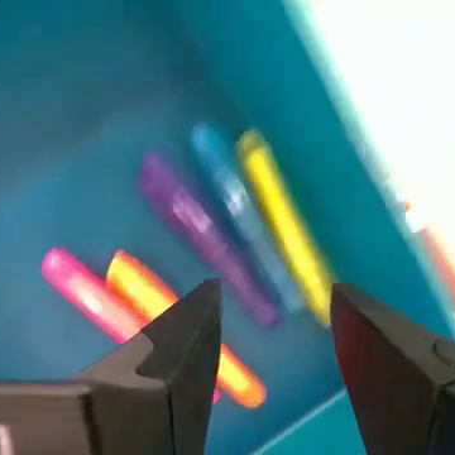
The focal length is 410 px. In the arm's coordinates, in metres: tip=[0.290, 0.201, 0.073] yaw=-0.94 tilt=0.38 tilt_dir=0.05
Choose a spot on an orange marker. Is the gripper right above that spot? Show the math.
Orange marker: pixel (133, 279)
Going straight down, the gripper lands at: (241, 273)
Offset right in the picture ≈ -0.043 m
Offset up in the picture ≈ -0.001 m
Picture right, in the arm's axes = (cos(yaw), sin(yaw)) = (cos(-0.94), sin(-0.94)) = (0.590, -0.808)
Picture up, in the arm's axes = (-sin(yaw), cos(yaw)) = (0.808, 0.590)
Move = offset right · picture right + offset up · picture up = -0.043 · (0.590, -0.808) + (-0.001) · (0.808, 0.590) = (-0.026, 0.034) m
Target = tip + move = (0.290, 0.201) + (-0.026, 0.034) = (0.264, 0.235) m
Distance to move = √((-0.026)² + 0.034²) = 0.043 m
Lined up (within 0.02 m)? 0.043 ≥ 0.02, so no
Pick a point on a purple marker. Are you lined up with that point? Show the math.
Purple marker: pixel (175, 202)
Going straight down, the gripper lands at: (241, 273)
Offset right in the picture ≈ -0.027 m
Offset up in the picture ≈ 0.028 m
Picture right, in the arm's axes = (cos(yaw), sin(yaw)) = (cos(-0.94), sin(-0.94)) = (0.590, -0.808)
Picture up, in the arm's axes = (-sin(yaw), cos(yaw)) = (0.808, 0.590)
Move = offset right · picture right + offset up · picture up = -0.027 · (0.590, -0.808) + 0.028 · (0.808, 0.590) = (0.007, 0.038) m
Target = tip + move = (0.290, 0.201) + (0.007, 0.038) = (0.297, 0.239) m
Distance to move = √(0.007² + 0.038²) = 0.039 m
Lined up (within 0.02 m)? 0.039 ≥ 0.02, so no
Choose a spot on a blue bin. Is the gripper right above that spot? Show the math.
Blue bin: pixel (14, 96)
Going straight down, the gripper lands at: (241, 273)
Offset right in the picture ≈ -0.084 m
Offset up in the picture ≈ 0.068 m
Picture right, in the arm's axes = (cos(yaw), sin(yaw)) = (cos(-0.94), sin(-0.94)) = (0.590, -0.808)
Picture up, in the arm's axes = (-sin(yaw), cos(yaw)) = (0.808, 0.590)
Move = offset right · picture right + offset up · picture up = -0.084 · (0.590, -0.808) + 0.068 · (0.808, 0.590) = (0.005, 0.108) m
Target = tip + move = (0.290, 0.201) + (0.005, 0.108) = (0.295, 0.309) m
Distance to move = √(0.005² + 0.108²) = 0.108 m
Lined up (within 0.02 m)? 0.108 ≥ 0.02, so no
